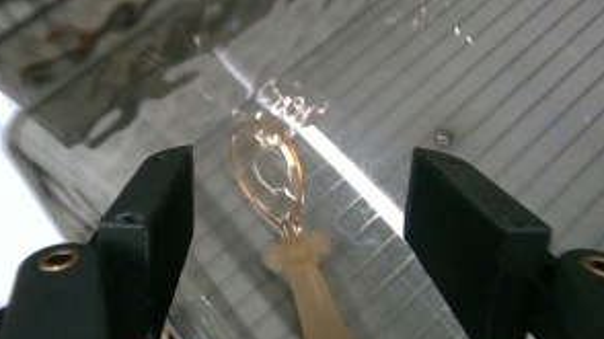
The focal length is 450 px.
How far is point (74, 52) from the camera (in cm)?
17.1
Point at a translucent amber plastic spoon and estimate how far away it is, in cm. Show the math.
Pixel: (263, 157)
Opposite edges: (271, 268), (328, 249)
Span in pixels = sqrt((328 - 271)**2 + (268 - 249)**2) = 60 px
Actual span ~ 2.4 cm
Distance from the camera = focal length * actual span / span in pixels = 450 * 2.4 / 60 = 18.0 cm
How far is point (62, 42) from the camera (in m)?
0.165
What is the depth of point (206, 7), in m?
0.157
